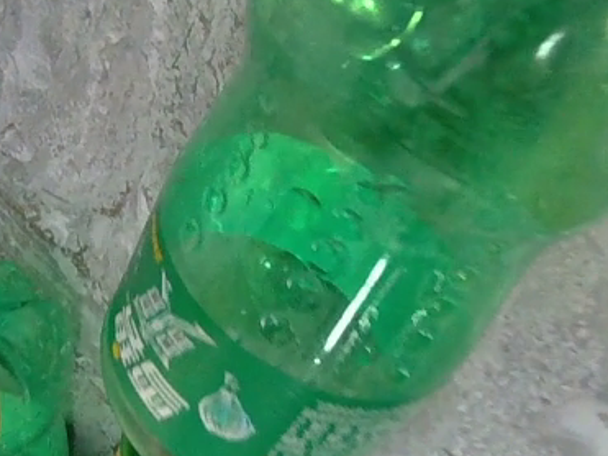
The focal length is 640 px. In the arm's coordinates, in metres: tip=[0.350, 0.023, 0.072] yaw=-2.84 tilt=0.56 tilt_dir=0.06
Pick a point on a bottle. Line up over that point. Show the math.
Bottle: at (381, 174)
Where the gripper would land: (312, 385)
Offset right in the picture ~ 0.008 m
Offset up in the picture ~ 0.033 m
Picture right, in the arm's axes = (cos(yaw), sin(yaw)) = (cos(-2.84), sin(-2.84)) = (-0.955, -0.297)
Picture up, in the arm's axes = (-sin(yaw), cos(yaw)) = (0.297, -0.955)
Move = offset right * picture right + offset up * picture up = 0.008 * (-0.955, -0.297) + 0.033 * (0.297, -0.955) = (0.002, -0.034) m
New position = tip + move = (0.350, 0.023) + (0.002, -0.034) = (0.352, -0.011) m
Distance to move = sqrt(0.002**2 + (-0.034)**2) = 0.034 m
Already lined up (within 0.02 m)? 0.034 >= 0.02, so no
